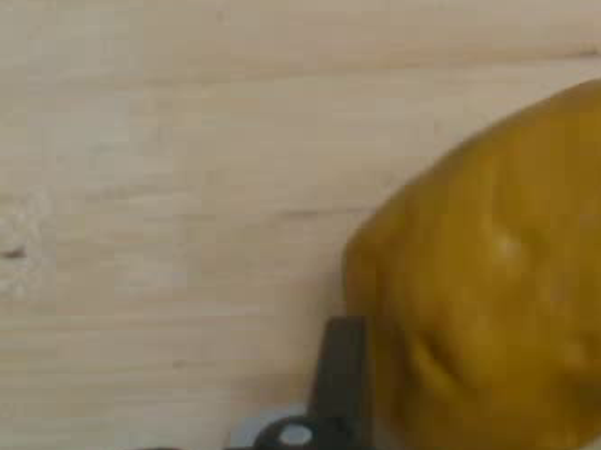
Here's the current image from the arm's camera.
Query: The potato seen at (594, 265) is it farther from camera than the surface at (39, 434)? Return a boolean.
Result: false
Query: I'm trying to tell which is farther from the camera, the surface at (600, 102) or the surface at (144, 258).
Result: the surface at (144, 258)
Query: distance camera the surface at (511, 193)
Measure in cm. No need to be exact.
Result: 18 cm
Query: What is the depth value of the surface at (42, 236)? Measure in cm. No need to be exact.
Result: 25 cm
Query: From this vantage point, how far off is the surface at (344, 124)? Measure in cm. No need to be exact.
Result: 24 cm
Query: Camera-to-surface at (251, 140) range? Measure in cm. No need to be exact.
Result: 25 cm
